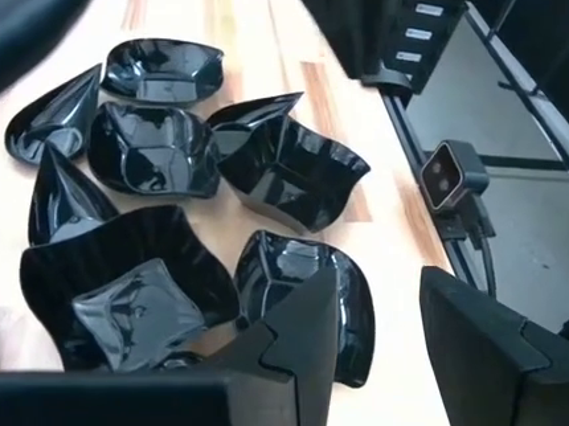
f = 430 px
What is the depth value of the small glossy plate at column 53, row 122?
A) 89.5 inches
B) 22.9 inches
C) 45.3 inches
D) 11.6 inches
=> D) 11.6 inches
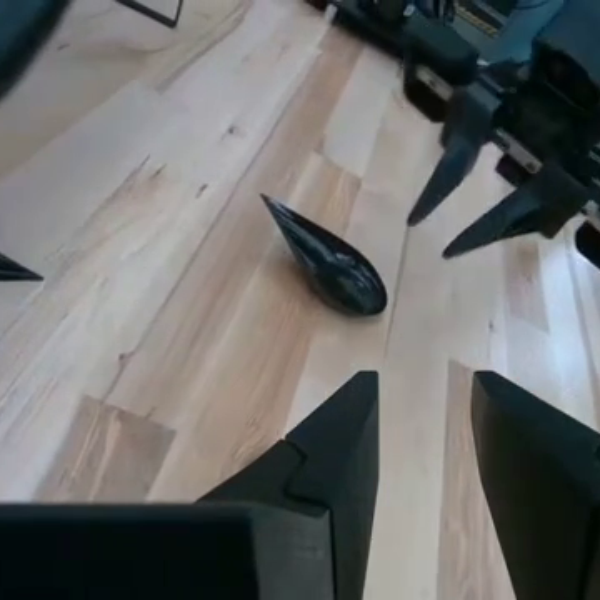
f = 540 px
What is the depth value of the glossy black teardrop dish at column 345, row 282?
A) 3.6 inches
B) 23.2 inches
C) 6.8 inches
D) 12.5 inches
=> D) 12.5 inches
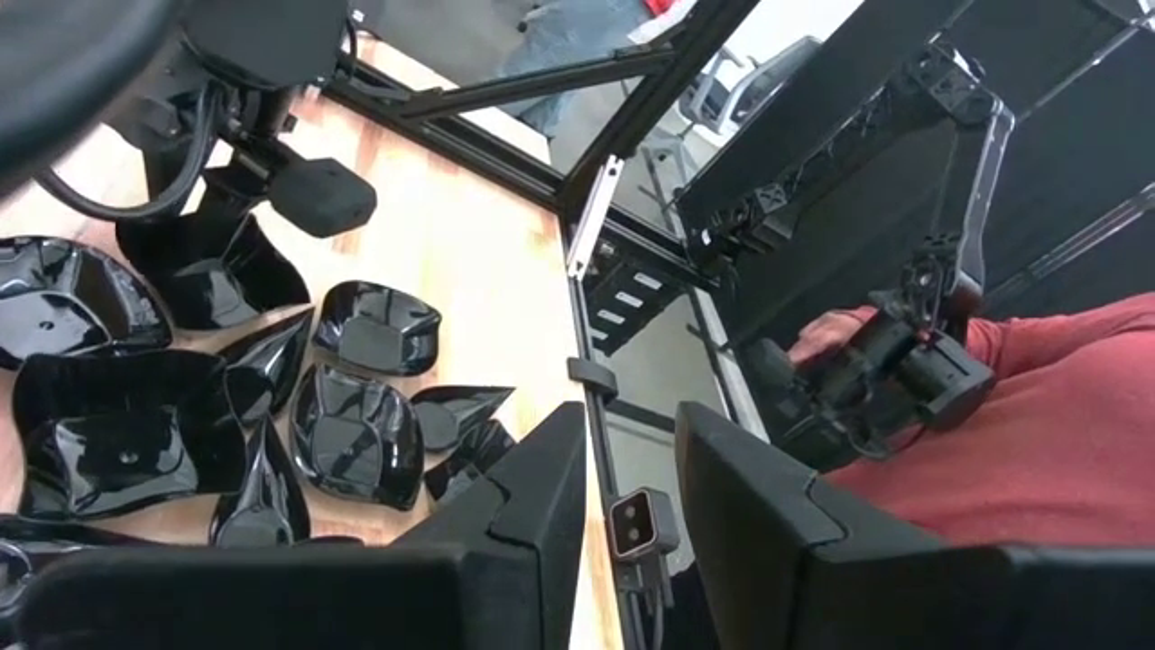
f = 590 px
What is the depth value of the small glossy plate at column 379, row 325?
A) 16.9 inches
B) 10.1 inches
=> A) 16.9 inches
